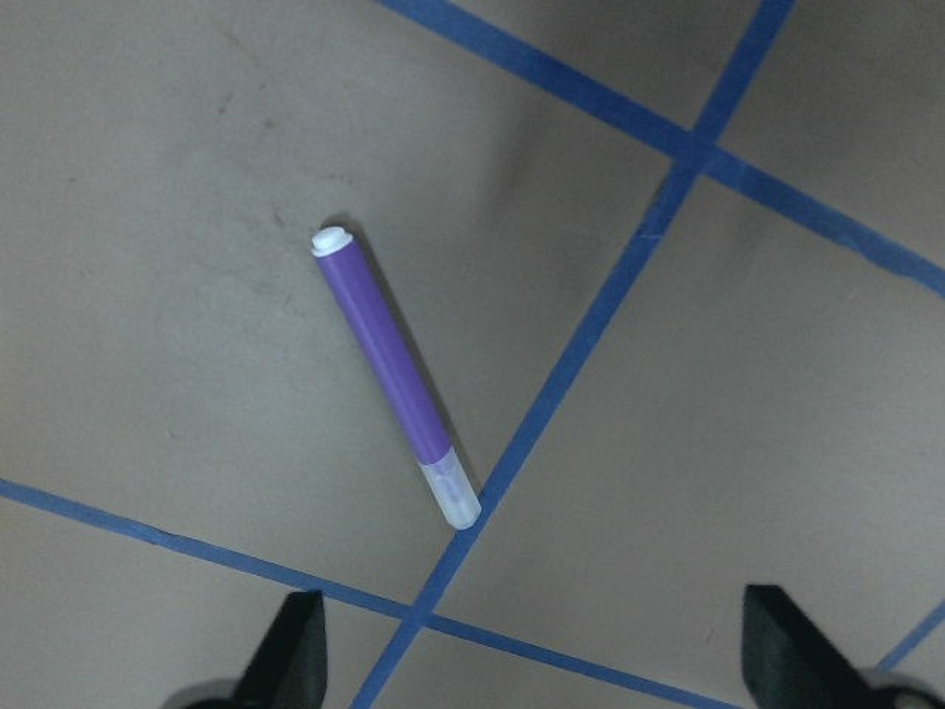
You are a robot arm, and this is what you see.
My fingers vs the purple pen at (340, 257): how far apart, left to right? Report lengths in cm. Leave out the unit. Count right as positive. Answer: -5.9
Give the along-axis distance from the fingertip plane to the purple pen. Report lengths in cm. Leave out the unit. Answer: 8.1
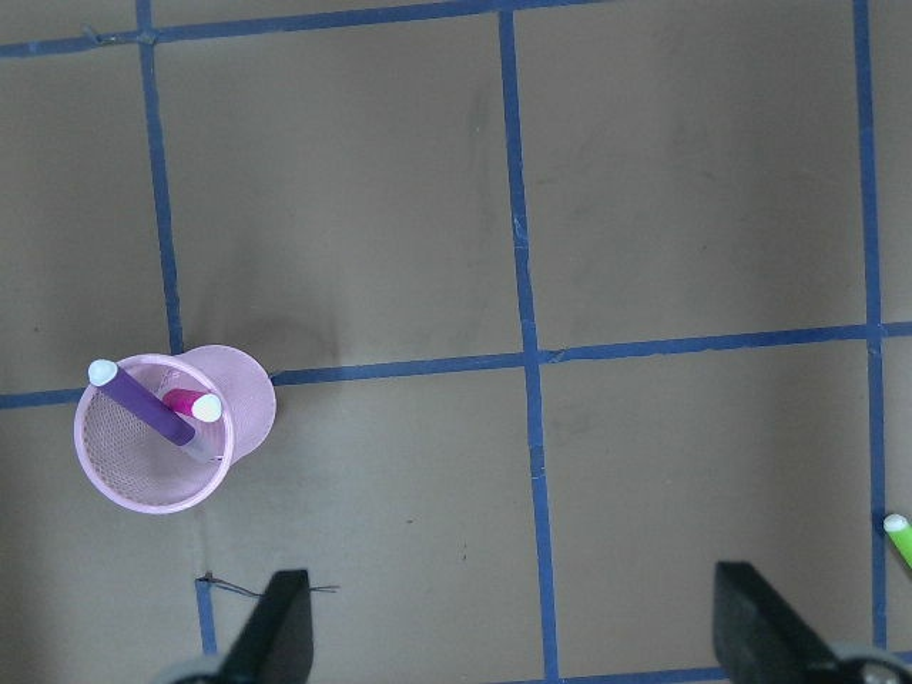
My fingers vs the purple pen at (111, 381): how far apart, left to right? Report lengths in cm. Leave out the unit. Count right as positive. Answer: -19.4
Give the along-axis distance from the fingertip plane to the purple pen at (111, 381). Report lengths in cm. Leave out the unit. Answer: 18.9
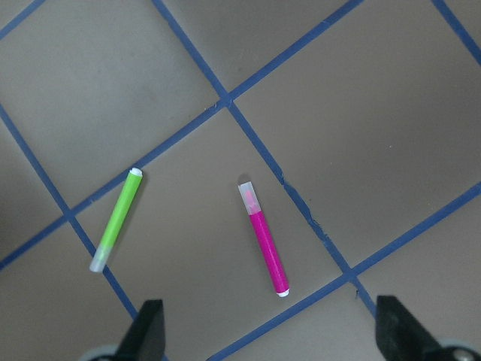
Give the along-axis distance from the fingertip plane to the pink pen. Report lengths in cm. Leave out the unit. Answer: 22.5
